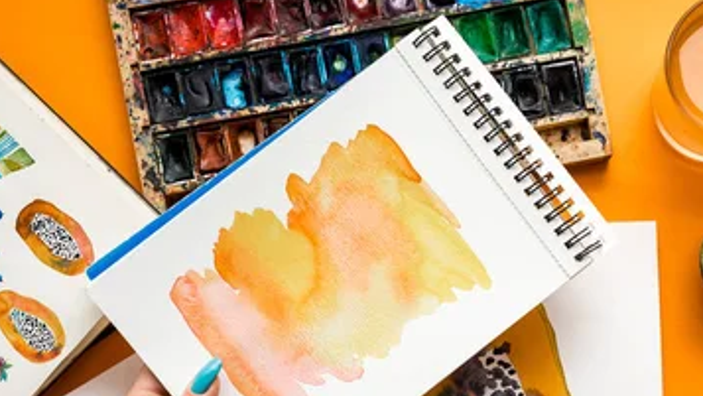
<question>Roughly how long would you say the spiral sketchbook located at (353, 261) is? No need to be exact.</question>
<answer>9 inches</answer>
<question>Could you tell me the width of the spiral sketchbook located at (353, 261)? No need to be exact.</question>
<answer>6 inches</answer>
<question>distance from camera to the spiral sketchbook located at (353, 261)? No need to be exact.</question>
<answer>32 inches</answer>
